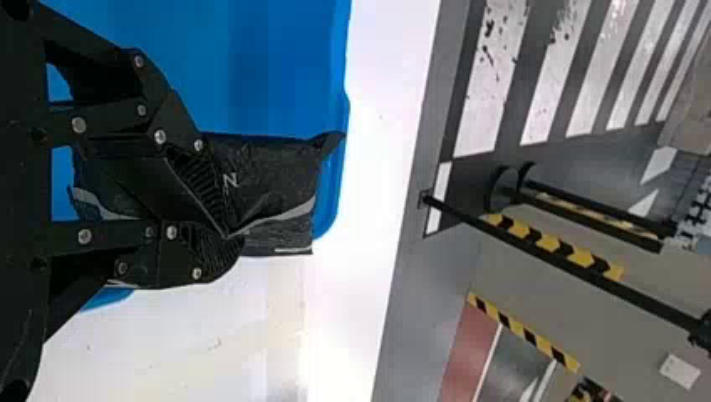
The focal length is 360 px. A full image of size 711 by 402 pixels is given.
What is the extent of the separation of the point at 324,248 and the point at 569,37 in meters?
2.515

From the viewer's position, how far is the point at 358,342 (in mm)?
553

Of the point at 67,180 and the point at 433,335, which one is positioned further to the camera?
the point at 433,335

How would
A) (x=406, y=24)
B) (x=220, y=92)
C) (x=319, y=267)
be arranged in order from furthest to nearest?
(x=319, y=267), (x=406, y=24), (x=220, y=92)

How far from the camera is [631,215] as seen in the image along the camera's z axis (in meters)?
2.113

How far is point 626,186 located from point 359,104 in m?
5.775

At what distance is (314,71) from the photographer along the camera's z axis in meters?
0.277

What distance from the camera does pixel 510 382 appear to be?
14.298 feet

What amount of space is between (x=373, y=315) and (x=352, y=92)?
342 millimetres

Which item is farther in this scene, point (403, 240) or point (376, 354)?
point (403, 240)

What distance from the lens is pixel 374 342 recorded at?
1.918ft

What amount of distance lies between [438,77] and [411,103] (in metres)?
1.278

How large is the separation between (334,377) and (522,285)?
2.146m

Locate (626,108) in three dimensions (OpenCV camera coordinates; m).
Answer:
(2.675, -0.909, 3.556)

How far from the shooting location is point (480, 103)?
188.3 cm

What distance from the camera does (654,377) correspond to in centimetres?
186.4

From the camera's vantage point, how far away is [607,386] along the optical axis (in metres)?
2.038

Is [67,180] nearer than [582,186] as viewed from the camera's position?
Yes

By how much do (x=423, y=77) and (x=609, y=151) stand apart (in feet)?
13.790

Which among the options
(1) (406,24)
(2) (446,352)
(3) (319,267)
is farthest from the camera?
(2) (446,352)

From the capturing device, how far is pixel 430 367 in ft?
9.169

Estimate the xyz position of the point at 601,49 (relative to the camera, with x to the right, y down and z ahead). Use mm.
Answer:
(1789, -1099, 2621)

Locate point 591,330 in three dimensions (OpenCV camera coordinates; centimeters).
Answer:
(135.3, 75.7, 206.9)
